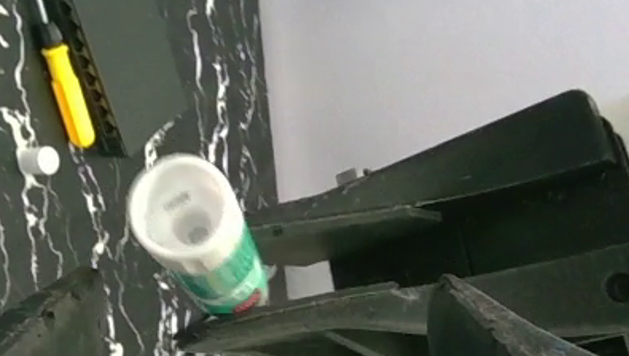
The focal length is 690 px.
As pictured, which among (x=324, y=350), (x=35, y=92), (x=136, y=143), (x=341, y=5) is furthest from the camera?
(x=341, y=5)

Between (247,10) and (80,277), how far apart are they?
2.343ft

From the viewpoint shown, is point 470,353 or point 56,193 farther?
point 56,193

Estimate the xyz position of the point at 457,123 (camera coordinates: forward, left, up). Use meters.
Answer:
(0.815, -0.166, 0.064)

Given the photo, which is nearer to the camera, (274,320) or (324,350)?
(274,320)

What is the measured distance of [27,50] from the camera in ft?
1.654

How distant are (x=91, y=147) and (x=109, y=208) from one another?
5.7 cm

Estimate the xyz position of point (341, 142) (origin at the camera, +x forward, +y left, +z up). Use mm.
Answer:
(875, -33, 45)

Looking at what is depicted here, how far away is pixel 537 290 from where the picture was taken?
0.182m

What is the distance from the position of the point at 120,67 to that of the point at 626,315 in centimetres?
47.3

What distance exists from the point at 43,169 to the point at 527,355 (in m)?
0.460

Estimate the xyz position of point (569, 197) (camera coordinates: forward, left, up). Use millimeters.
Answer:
(192, -70, -6)

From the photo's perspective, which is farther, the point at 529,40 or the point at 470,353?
the point at 529,40

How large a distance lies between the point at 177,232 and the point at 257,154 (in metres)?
0.715

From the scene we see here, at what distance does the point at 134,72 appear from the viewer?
0.579 metres

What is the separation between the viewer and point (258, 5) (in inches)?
32.74

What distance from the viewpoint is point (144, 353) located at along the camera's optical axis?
634 mm

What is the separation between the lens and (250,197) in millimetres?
819

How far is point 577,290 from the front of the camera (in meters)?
0.180

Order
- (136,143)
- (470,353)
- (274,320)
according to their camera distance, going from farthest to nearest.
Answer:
(136,143), (274,320), (470,353)

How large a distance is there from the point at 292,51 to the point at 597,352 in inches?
28.32

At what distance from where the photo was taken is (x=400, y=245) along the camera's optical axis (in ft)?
0.646

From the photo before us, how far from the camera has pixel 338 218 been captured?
18.6 centimetres
